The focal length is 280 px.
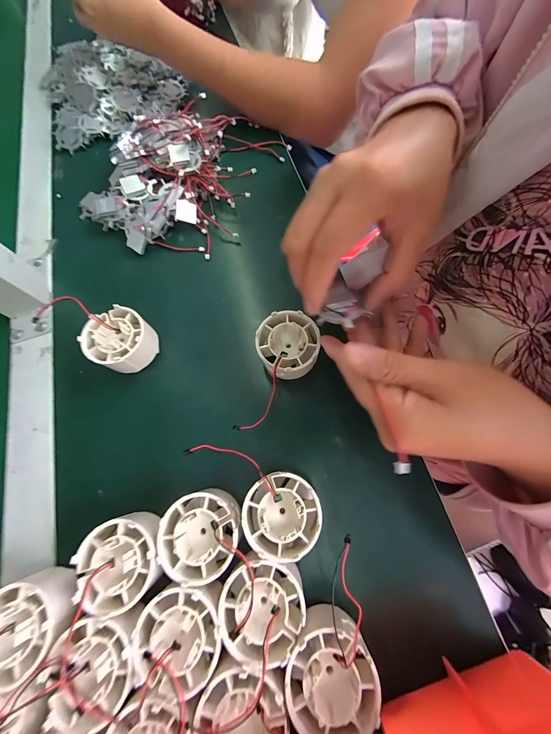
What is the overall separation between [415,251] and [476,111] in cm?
13.1

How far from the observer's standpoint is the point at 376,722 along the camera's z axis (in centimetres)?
15.1

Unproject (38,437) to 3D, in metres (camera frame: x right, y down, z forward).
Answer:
(-0.208, 0.062, 0.250)

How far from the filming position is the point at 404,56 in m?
0.19

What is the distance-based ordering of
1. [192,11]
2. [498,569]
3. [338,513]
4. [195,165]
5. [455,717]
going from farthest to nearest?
[498,569] → [192,11] → [195,165] → [338,513] → [455,717]

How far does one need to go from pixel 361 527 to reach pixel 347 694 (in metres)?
0.11

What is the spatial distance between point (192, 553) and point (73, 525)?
0.11 m

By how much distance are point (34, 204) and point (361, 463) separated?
49.7cm

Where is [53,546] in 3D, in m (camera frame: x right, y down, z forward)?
(-0.170, 0.138, 0.221)

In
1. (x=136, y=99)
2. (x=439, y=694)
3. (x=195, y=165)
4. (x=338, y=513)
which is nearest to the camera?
(x=439, y=694)

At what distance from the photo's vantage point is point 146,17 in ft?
0.95

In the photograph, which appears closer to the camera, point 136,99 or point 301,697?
point 301,697

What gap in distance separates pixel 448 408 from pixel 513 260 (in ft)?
0.38

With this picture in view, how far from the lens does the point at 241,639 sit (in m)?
0.17

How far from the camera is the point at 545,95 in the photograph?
136 mm

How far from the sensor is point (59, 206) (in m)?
0.34

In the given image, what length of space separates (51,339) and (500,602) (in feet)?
3.11

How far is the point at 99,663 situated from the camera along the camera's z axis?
166mm

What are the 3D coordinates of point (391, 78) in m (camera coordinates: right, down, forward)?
(0.082, -0.205, 0.187)

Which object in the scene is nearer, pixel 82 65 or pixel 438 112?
pixel 438 112

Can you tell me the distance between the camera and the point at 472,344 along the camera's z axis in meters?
0.21

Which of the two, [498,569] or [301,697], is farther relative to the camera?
[498,569]

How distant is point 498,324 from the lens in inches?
7.34
